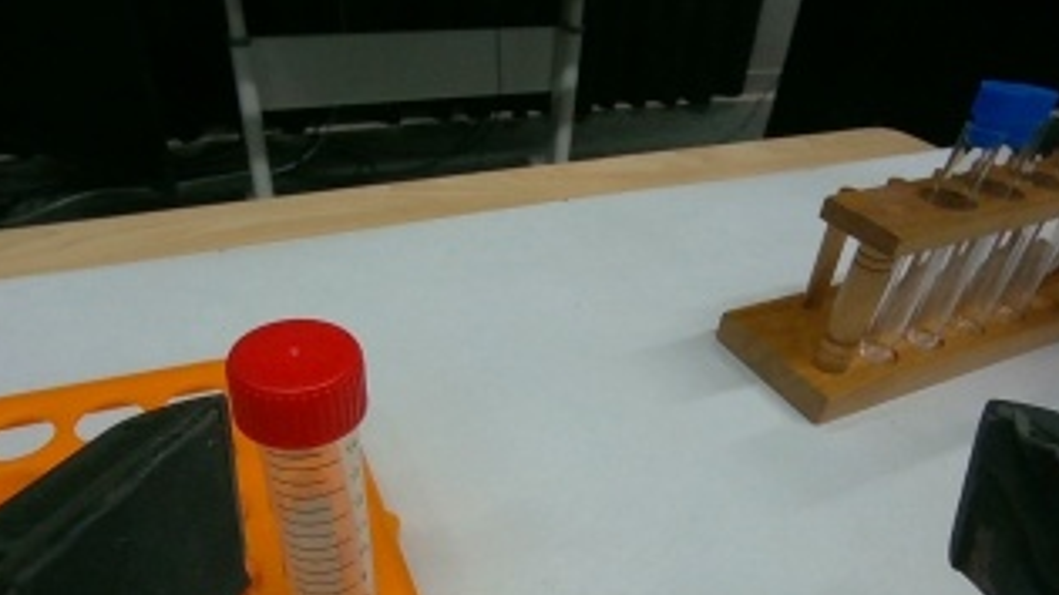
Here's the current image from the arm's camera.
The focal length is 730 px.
- nearer the camera, the wooden rack or the red cap at (297, 391): the red cap
